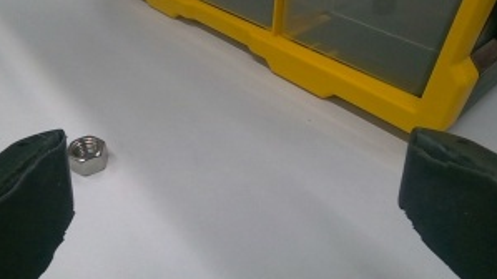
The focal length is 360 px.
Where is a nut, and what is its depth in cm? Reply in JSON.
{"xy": [88, 155], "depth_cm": 21.0}
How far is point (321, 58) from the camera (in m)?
0.256
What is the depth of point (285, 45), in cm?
27.5
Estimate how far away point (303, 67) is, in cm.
26.3
